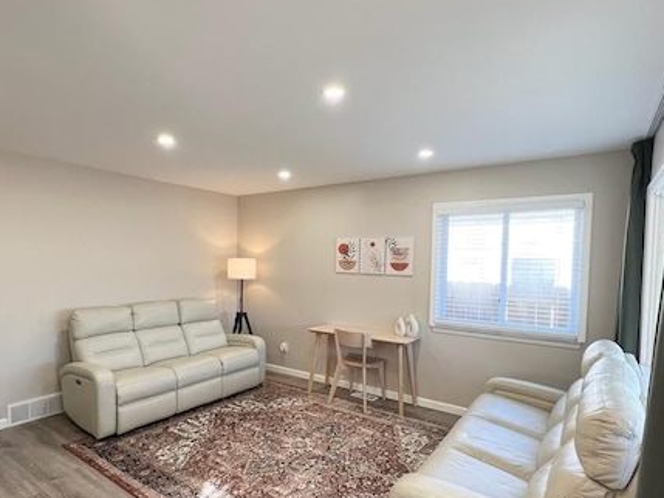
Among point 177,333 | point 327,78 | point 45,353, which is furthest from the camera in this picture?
point 177,333

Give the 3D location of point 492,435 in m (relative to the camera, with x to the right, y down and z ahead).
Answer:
(0.96, 1.14, 2.47)

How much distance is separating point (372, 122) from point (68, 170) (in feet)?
9.75

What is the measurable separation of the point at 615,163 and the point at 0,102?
4.32 m

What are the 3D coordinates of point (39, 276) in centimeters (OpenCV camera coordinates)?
(-270, 25, 354)

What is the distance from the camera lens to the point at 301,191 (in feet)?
16.7

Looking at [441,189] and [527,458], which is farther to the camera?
[441,189]

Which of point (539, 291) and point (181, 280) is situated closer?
point (539, 291)

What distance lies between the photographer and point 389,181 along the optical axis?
178 inches

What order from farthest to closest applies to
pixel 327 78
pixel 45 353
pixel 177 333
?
pixel 177 333
pixel 45 353
pixel 327 78

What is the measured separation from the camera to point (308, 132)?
116 inches

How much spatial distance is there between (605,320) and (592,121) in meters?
1.65

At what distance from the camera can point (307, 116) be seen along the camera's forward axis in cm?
264

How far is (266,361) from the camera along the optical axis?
5362 millimetres

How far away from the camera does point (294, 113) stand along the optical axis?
258 centimetres

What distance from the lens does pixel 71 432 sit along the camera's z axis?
3.20m

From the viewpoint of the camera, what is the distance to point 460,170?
13.5ft

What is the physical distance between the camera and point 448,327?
161 inches

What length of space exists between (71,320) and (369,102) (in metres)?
3.18

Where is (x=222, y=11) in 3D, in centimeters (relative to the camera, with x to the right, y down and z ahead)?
(-42, -88, 157)

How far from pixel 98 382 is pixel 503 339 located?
352cm

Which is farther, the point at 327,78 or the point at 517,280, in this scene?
the point at 517,280

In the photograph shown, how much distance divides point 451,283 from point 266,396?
2.26 m
